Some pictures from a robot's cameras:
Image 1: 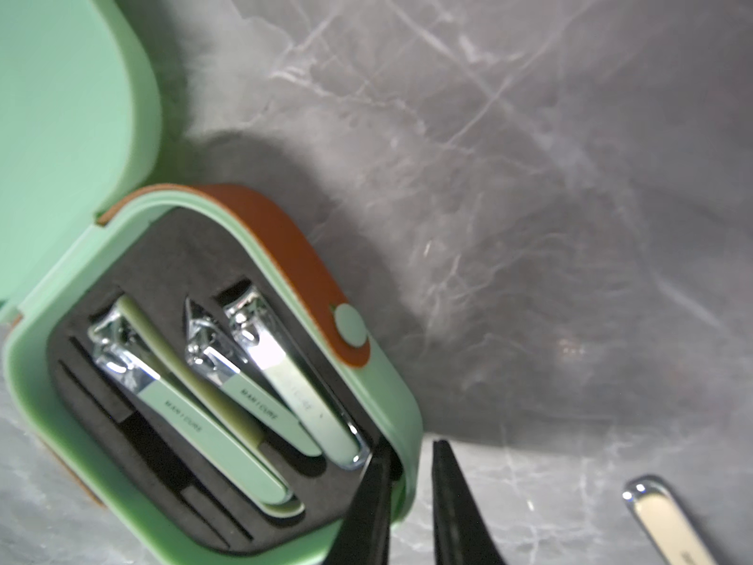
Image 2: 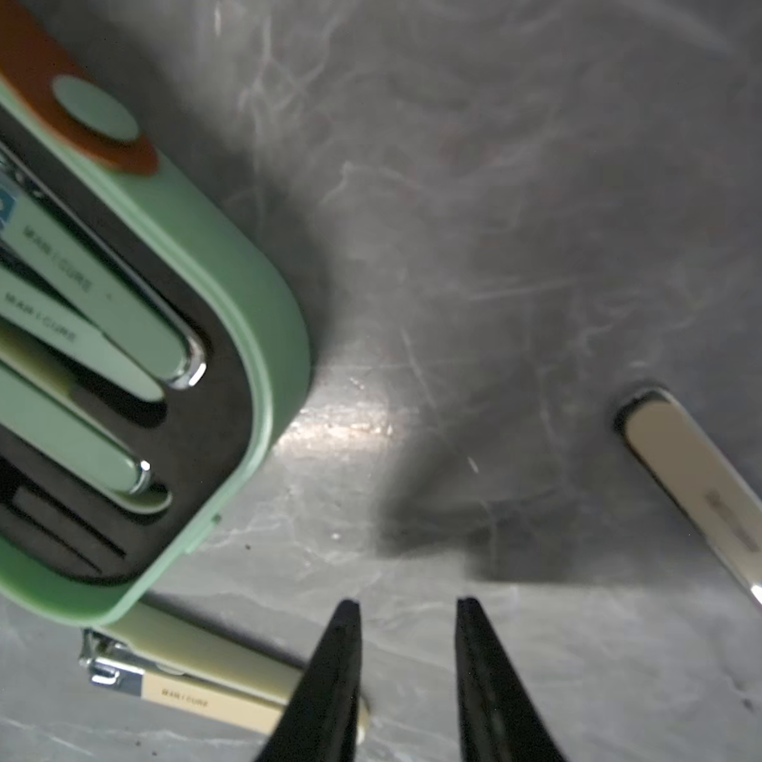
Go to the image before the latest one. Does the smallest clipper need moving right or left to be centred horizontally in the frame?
right
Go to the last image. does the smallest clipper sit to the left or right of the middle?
right
